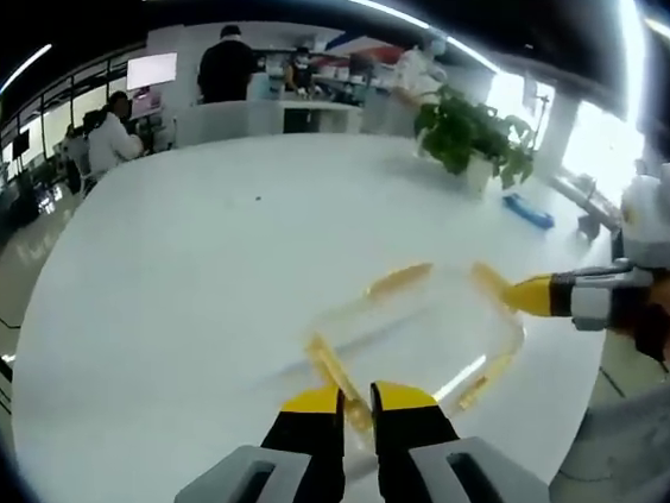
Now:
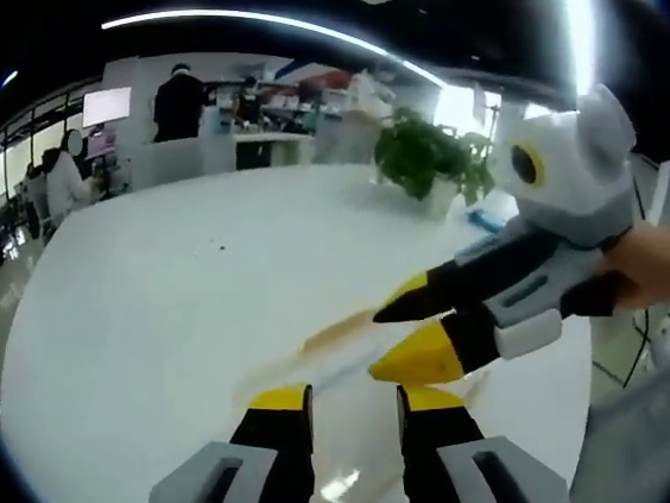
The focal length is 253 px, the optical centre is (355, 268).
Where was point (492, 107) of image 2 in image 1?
[542, 97]
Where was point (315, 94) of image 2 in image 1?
[366, 67]
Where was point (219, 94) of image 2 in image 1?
[268, 61]
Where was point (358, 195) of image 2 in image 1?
[400, 167]
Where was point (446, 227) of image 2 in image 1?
[480, 206]
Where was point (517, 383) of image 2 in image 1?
[519, 359]
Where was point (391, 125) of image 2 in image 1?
[433, 101]
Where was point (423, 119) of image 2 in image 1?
[466, 98]
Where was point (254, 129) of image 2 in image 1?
[305, 96]
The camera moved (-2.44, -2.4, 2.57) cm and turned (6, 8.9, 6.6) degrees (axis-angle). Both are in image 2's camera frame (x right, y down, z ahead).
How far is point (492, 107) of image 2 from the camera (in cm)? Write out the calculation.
Same point in image 1: (542, 97)
Lens distortion: too large to triangulate
Estimated depth ≈ 161.9 cm
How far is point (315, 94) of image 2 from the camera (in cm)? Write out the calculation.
Same point in image 1: (366, 67)
Lens distortion: too large to triangulate
Estimated depth ≈ 367.0 cm
